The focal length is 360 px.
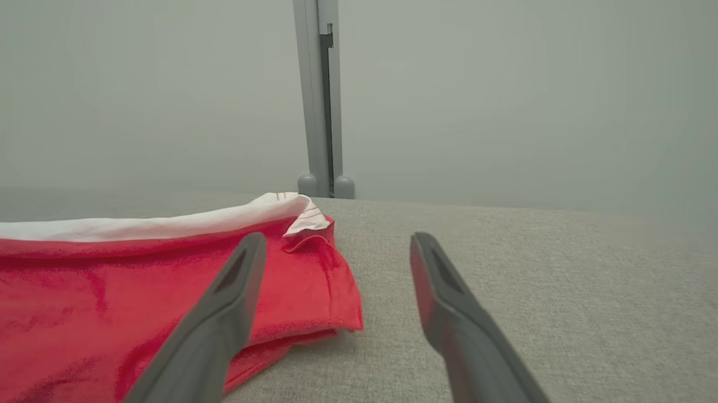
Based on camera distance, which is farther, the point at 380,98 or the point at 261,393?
the point at 380,98

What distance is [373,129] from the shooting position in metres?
0.648

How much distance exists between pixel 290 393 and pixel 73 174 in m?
0.879

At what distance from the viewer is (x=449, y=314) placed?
0.080m

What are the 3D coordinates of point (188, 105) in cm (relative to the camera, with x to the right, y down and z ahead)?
(-32.4, -18.2, 66.0)

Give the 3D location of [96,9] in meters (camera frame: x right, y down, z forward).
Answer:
(-0.457, -0.336, 0.588)

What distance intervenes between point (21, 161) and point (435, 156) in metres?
0.938

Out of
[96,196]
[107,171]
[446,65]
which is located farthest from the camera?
[107,171]

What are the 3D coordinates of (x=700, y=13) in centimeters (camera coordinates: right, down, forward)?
(46.3, -25.6, 50.5)

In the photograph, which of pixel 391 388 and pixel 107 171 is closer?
pixel 391 388

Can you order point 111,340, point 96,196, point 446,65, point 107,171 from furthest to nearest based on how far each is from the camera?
point 107,171, point 446,65, point 96,196, point 111,340

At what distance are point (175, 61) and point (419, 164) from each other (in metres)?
0.476

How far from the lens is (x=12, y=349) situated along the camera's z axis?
0.513 feet

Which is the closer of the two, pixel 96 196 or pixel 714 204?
pixel 96 196

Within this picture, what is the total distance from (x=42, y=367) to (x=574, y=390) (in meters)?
0.257

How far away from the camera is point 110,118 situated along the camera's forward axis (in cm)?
69.1

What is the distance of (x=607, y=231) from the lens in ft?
1.064

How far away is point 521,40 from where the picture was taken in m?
0.550

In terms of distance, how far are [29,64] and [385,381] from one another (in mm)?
889

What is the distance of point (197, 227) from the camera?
0.245m

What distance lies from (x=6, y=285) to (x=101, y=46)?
596 mm

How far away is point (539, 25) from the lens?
0.538 m

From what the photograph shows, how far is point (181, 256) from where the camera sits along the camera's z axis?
0.792 feet
